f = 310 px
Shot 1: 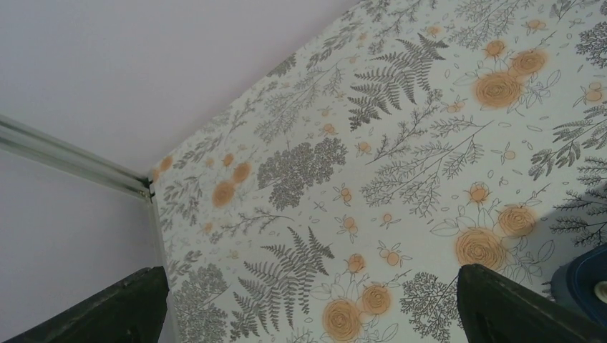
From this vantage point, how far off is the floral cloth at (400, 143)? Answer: Around 13.9 in.
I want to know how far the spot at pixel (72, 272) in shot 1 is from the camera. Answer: Maybe 15.2 in.
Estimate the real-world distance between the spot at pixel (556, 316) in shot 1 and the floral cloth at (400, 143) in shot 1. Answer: About 12.0 in.
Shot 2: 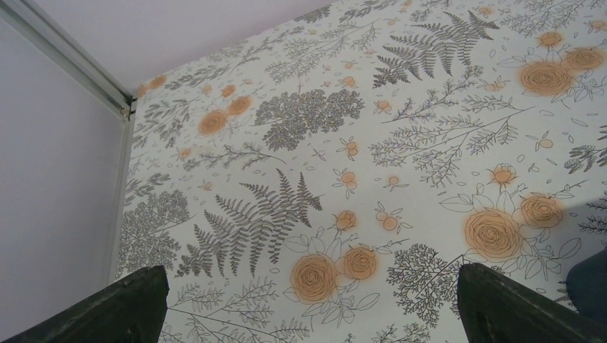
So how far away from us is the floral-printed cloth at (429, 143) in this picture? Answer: 11.6 in.
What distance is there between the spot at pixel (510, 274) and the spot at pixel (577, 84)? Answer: I get 7.7 in.
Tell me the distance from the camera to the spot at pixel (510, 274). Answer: I'd estimate 8.8 in.
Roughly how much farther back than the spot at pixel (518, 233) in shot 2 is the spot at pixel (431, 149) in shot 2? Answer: It's 2.2 in deeper.
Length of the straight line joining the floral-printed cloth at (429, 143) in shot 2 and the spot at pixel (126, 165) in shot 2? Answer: About 15.0 in apart.
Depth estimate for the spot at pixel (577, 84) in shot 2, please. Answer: Somewhere near 11.2 in.
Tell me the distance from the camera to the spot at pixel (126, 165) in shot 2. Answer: About 16.4 in.
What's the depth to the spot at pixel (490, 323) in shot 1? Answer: Maybe 3.1 in.
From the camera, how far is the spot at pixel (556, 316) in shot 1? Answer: Its depth is about 2.4 in.
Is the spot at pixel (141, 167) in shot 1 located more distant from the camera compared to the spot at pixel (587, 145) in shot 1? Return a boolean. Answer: True
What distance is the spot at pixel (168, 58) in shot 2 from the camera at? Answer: The depth is 19.2 in.
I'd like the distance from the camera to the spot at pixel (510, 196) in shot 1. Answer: It's 11.1 in away.
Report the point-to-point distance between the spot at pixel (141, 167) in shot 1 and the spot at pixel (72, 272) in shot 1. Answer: Around 8.8 in, point to point.
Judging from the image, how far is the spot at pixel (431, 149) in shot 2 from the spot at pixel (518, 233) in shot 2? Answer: It's about 3.9 in.
